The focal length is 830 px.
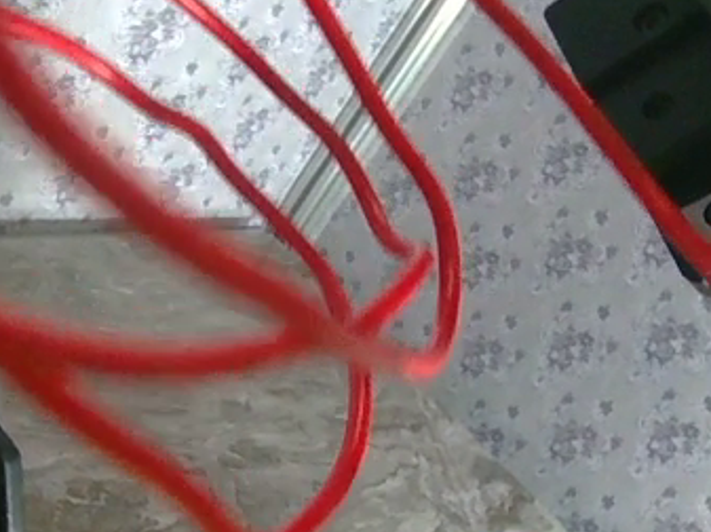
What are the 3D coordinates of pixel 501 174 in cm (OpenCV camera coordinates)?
(13.8, -8.8, 81.2)

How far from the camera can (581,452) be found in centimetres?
78.8

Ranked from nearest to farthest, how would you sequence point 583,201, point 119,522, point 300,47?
1. point 119,522
2. point 300,47
3. point 583,201

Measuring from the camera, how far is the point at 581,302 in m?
0.782

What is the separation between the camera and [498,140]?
81.2cm

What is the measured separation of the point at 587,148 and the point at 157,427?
47.3cm

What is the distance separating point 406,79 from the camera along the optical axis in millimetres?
839

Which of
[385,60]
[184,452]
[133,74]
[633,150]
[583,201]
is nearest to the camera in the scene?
[633,150]

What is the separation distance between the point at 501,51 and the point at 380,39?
0.378 ft

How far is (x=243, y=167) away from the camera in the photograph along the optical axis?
2.597 feet

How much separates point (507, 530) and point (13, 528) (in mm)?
435

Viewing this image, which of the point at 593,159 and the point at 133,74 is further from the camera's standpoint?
the point at 593,159

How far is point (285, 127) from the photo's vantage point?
0.800 meters

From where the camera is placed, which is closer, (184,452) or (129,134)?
(184,452)

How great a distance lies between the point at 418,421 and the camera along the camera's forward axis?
28.19 inches

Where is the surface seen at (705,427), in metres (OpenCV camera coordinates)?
(0.299, 0.139, 0.736)

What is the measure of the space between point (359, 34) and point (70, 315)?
39.5 cm

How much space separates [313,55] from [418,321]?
11.37 inches

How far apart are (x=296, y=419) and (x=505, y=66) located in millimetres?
406

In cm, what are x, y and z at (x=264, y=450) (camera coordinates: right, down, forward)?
(-6.2, 12.5, 55.5)

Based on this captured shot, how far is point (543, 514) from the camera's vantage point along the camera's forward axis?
71.4 centimetres

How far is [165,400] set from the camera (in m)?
0.534
